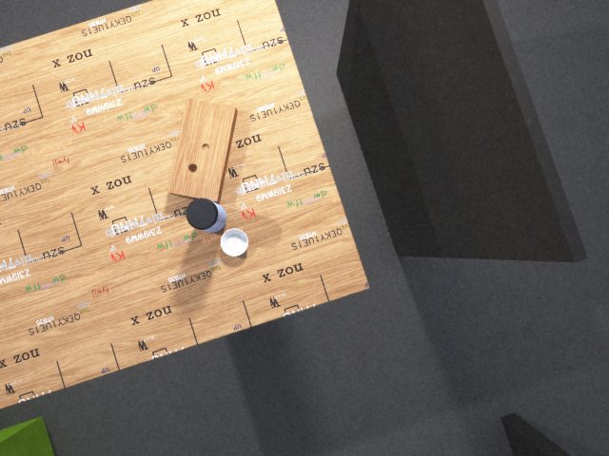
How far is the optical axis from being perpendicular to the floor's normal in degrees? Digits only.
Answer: 87
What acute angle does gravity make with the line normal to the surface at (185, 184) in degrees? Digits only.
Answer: 0
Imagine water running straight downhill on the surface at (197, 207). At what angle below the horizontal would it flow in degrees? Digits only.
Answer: 1
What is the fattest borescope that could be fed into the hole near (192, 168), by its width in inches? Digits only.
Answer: 0.8
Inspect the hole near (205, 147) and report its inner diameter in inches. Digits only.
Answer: 0.7
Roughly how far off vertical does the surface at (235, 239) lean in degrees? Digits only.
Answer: 89
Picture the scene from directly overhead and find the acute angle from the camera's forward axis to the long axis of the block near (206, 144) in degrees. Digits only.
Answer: 9
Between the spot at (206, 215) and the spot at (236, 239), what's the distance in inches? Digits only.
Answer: 5.3
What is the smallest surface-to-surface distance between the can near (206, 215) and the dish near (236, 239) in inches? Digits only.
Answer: 0.5
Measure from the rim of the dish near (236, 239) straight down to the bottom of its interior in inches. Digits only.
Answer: 0.6
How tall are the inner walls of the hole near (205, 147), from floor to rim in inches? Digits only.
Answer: 0.2
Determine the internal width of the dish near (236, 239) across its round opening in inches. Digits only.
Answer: 2.3
